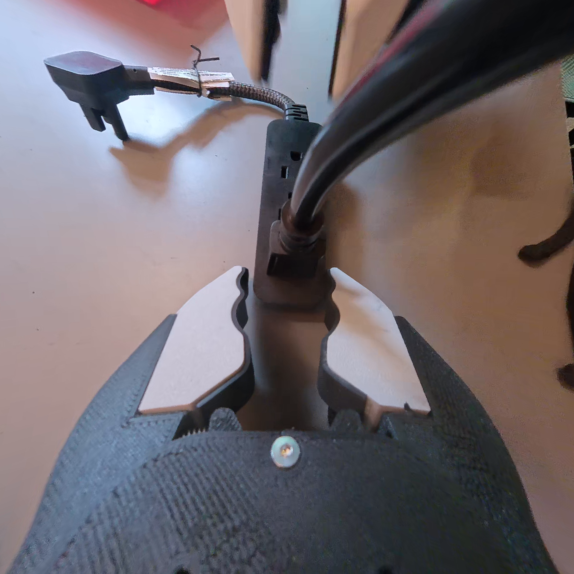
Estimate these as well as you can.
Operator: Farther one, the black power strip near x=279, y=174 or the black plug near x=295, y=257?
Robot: black power strip
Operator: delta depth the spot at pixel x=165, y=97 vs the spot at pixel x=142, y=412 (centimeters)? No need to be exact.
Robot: 13
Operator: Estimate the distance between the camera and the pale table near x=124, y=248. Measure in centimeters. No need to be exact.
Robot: 16
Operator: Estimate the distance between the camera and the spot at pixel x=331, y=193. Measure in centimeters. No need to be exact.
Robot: 17
